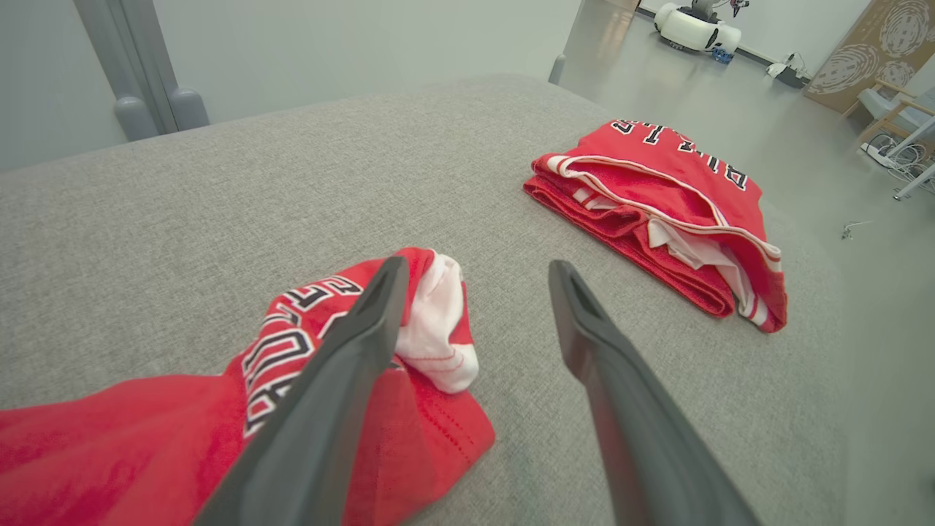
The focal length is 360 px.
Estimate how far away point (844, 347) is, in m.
0.263
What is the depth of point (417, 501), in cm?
11.6
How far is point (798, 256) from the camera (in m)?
0.327
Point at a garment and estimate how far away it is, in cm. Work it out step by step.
Position in the image: (657, 198)
Edges: (578, 145), (784, 281)
Span in the image = √((784 - 578)² + (281 - 145)²) = 247 px
Physical span ≈ 17.1 cm
Distance from the camera = focal length · physical span / span in the image = 360 · 17.1 / 247 = 24.9 cm
